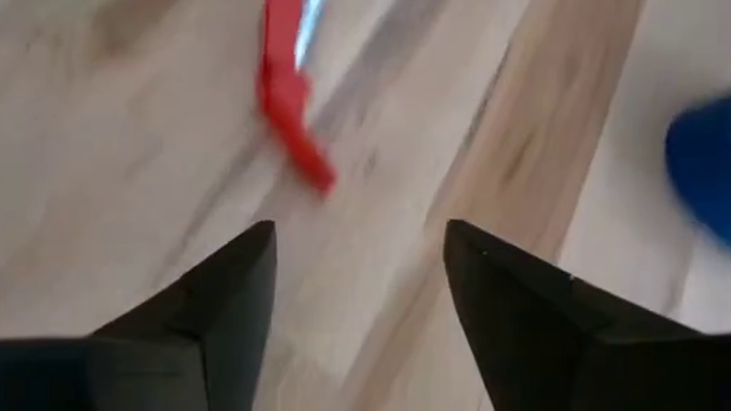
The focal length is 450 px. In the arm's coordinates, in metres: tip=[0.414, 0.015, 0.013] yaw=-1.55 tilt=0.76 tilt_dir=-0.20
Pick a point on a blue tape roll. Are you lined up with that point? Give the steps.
Blue tape roll: at (713, 160)
Spot straight below the gripper: (345, 256)
Gap right in the image ≈ 0.121 m
Gap up in the image ≈ 0.032 m
Image right, in the arm's axes = (cos(yaw), sin(yaw)) = (cos(-1.55), sin(-1.55)) = (0.021, -1.000)
Image up, in the arm's axes = (-sin(yaw), cos(yaw)) = (1.000, 0.021)
Move = gap right * image right + gap up * image up = 0.121 * (0.021, -1.000) + 0.032 * (1.000, 0.021) = (0.035, -0.120) m
New position = tip + move = (0.414, 0.015) + (0.035, -0.120) = (0.449, -0.105) m
Distance to move = sqrt(0.035^2 + (-0.120)^2) = 0.125 m
Lined up (within 0.02 m)? 0.125 >= 0.02, so no
